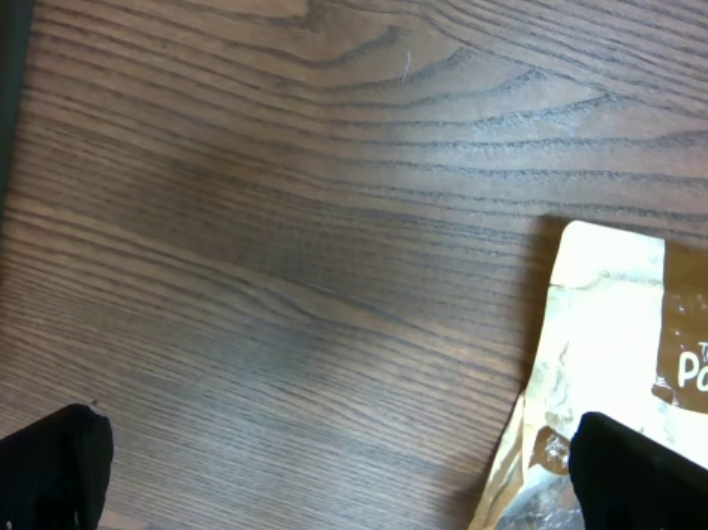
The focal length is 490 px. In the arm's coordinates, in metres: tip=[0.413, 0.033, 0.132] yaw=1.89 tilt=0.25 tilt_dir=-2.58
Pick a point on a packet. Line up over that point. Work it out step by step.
Packet: pixel (671, 351)
Going straight down, the gripper lands at: (352, 270)
Error right in the image ≈ 0.127 m
Error up in the image ≈ -0.020 m
Image right, in the arm's axes = (cos(yaw), sin(yaw)) = (cos(1.89), sin(1.89)) = (-0.314, 0.949)
Image up, in the arm's axes = (-sin(yaw), cos(yaw)) = (-0.949, -0.314)
Move = error right × image right + error up × image up = 0.127 × (-0.314, 0.949) + (-0.020) × (-0.949, -0.314) = (-0.021, 0.127) m
New position = tip + move = (0.413, 0.033) + (-0.021, 0.127) = (0.392, 0.160) m
Length of the move = √((-0.021)² + 0.127²) = 0.129 m
Already lined up (within 0.02 m)? 0.129 ≥ 0.02, so no
